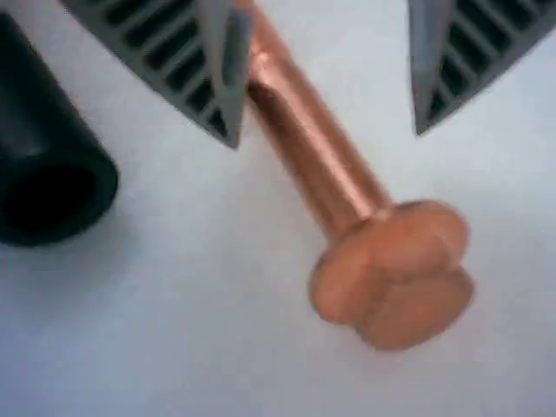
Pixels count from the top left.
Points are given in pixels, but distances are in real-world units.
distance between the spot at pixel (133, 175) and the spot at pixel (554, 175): 6.1in
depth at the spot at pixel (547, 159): 5.5in
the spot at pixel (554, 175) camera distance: 5.6in
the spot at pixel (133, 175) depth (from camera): 6.0in
